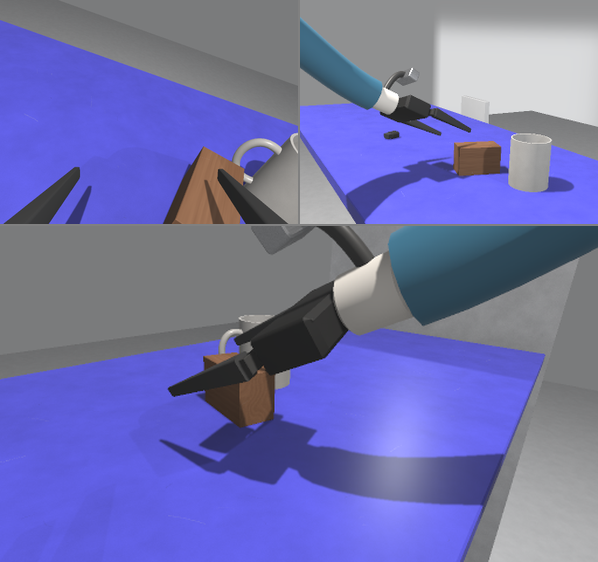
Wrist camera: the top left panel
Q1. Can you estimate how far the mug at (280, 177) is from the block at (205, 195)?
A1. 0.101 m

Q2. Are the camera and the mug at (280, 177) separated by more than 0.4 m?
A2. no

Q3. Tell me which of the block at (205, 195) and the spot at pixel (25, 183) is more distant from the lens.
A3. the spot at pixel (25, 183)

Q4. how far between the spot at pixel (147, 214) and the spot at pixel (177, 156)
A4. 0.101 m

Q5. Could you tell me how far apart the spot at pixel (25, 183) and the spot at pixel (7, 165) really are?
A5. 0.029 m

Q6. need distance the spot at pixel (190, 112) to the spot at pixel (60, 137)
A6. 0.249 m

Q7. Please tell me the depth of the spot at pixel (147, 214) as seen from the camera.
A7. 0.216 m

